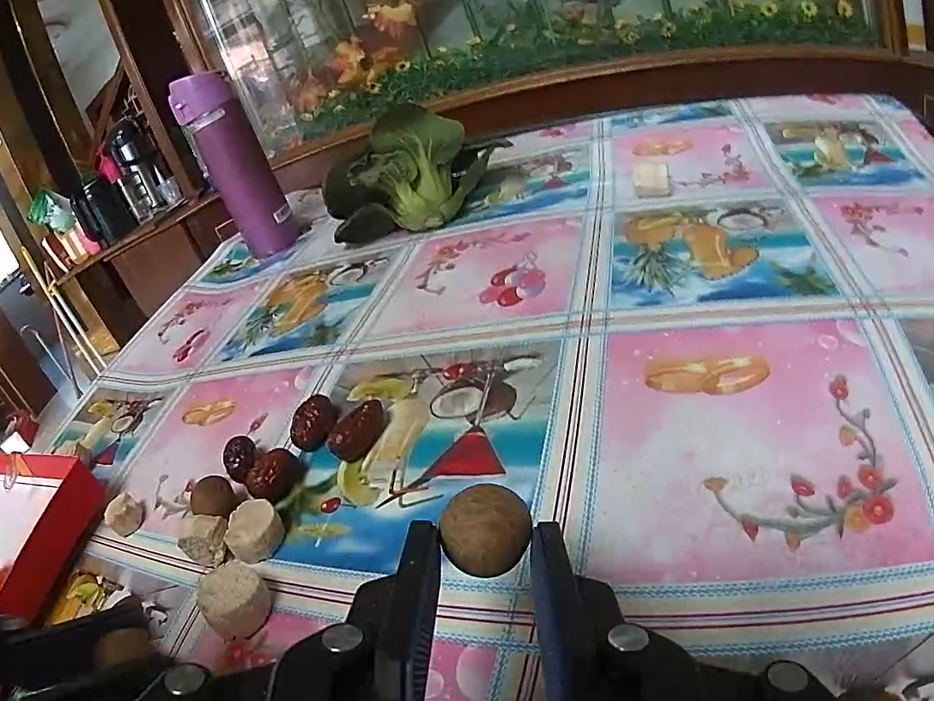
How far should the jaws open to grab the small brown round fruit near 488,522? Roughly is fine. 2 cm
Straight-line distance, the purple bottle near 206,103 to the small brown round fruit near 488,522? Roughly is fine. 52 cm
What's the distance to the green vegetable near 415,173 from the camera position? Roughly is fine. 39 cm
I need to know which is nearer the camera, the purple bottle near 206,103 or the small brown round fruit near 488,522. The small brown round fruit
